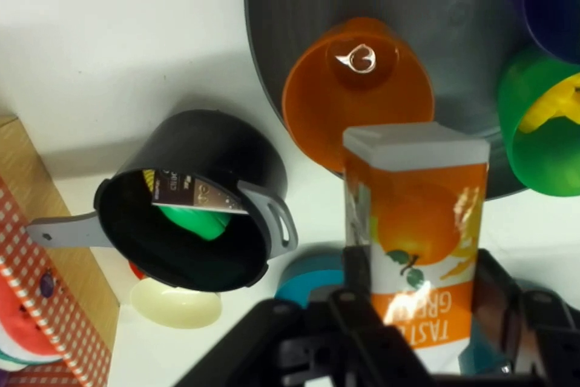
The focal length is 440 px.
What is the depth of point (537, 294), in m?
0.127
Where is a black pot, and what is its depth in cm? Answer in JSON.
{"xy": [204, 146], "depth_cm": 28.1}
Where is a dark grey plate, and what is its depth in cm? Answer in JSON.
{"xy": [463, 34], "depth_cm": 28.5}
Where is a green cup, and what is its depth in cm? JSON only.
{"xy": [543, 150], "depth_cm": 27.8}
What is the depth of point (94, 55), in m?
0.309
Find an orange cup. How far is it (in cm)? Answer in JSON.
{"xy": [358, 80], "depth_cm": 30.0}
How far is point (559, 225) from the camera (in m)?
0.380
